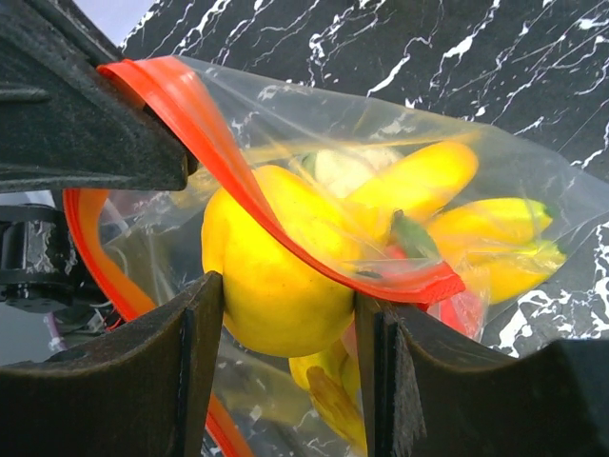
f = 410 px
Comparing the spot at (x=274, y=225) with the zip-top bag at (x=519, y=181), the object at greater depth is the zip-top bag at (x=519, y=181).
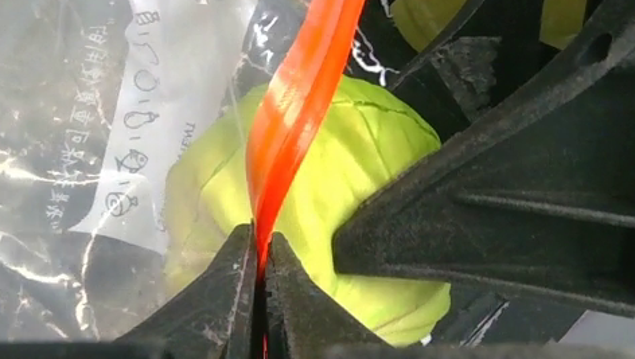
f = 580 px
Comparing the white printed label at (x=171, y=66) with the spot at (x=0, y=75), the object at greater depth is the white printed label at (x=171, y=66).
